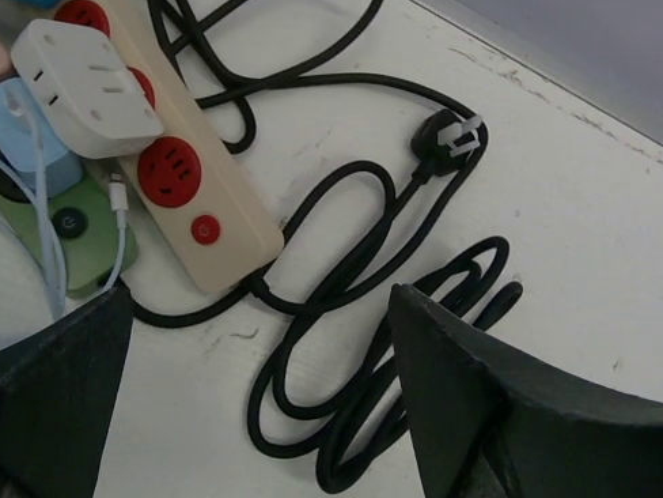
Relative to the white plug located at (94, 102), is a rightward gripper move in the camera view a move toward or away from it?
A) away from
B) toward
A) away from
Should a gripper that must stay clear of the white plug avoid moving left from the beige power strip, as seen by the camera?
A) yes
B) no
A) yes
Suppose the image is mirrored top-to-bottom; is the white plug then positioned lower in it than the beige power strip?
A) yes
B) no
A) yes
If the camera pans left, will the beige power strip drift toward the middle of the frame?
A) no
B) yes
B) yes
